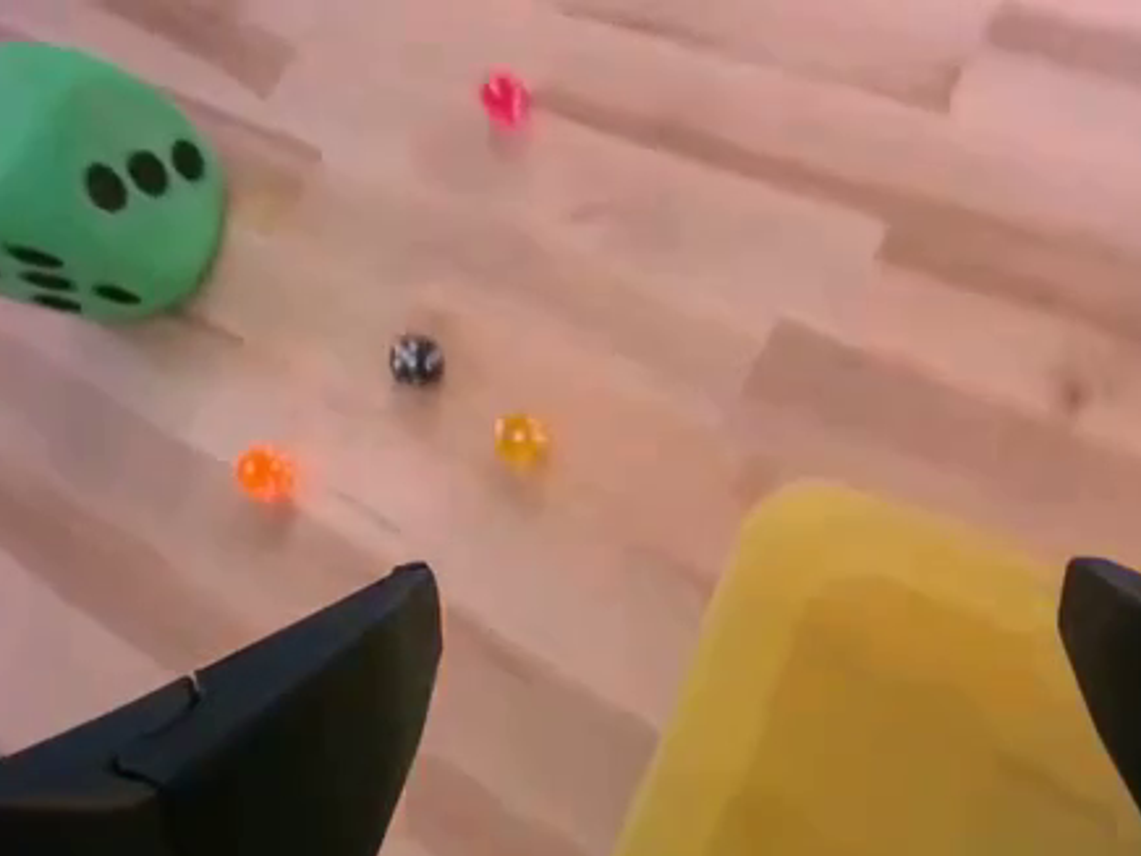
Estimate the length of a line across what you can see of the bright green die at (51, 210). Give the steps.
Real size ~ 9.8 cm
Opposite edges: (22, 300), (101, 62)
Size in pixels = sqrt((101 - 22)**2 + (300 - 62)**2) = 251 px
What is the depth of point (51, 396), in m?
0.37
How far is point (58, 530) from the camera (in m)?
0.35
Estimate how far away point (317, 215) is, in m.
0.35
